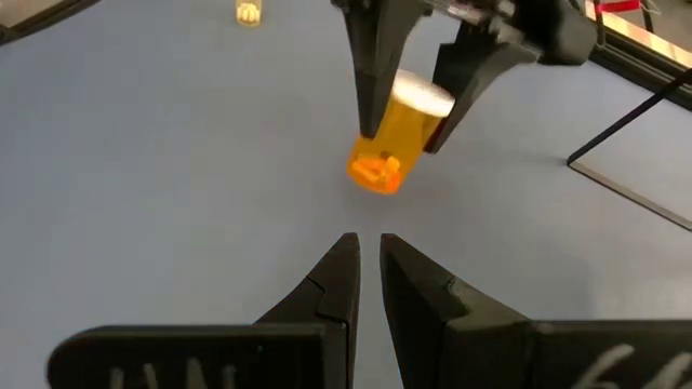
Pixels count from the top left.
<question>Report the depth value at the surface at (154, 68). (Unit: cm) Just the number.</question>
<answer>27.3</answer>
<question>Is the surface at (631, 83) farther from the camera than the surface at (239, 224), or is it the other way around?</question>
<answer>surface at (631, 83)</answer>
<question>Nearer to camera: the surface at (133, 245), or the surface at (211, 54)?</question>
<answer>surface at (133, 245)</answer>
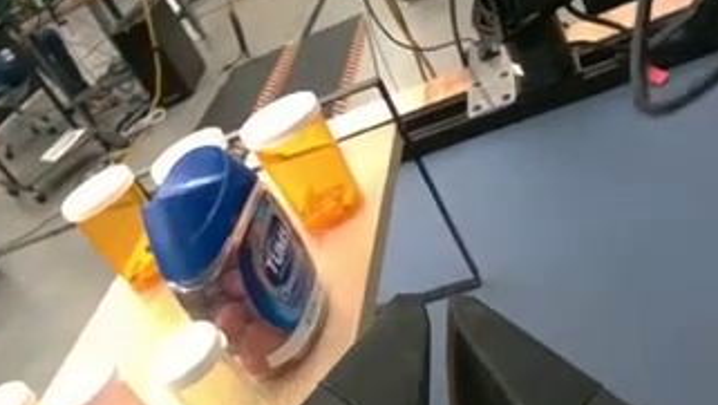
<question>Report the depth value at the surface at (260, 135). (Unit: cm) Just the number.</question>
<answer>38.1</answer>
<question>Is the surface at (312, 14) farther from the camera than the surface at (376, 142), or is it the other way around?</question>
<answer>surface at (312, 14)</answer>
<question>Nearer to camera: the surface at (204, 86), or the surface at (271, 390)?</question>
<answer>surface at (271, 390)</answer>
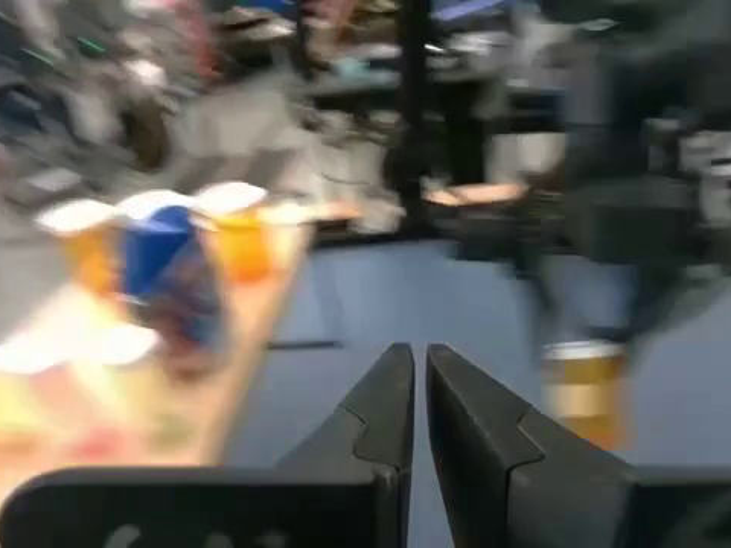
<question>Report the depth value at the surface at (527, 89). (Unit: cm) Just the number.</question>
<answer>99.1</answer>
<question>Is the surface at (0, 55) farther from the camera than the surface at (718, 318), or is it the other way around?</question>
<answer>surface at (0, 55)</answer>
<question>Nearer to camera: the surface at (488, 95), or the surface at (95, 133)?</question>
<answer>surface at (488, 95)</answer>
